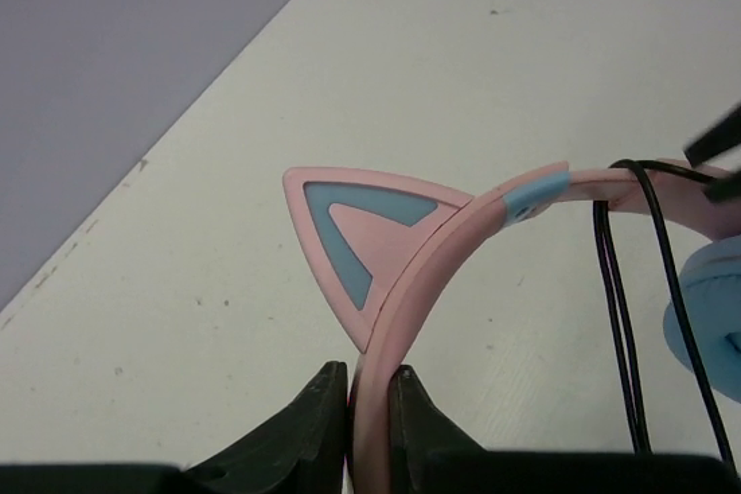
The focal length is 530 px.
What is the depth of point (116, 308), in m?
0.480
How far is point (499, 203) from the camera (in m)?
0.147
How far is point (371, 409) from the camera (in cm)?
12.4
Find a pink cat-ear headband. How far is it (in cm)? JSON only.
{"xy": [386, 237], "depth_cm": 14.1}
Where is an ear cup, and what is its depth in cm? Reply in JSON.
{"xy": [721, 290], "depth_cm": 16.8}
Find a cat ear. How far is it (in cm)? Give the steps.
Position in the image: (362, 222)
Edge pixels: (283, 181), (405, 266)
Size in the image = sqrt((405 - 283)^2 + (266 - 181)^2) = 149 px
Physical size: about 4.0 cm
Distance = focal length * physical size / size in the image = 530 * 4.0 / 149 = 14.2 cm
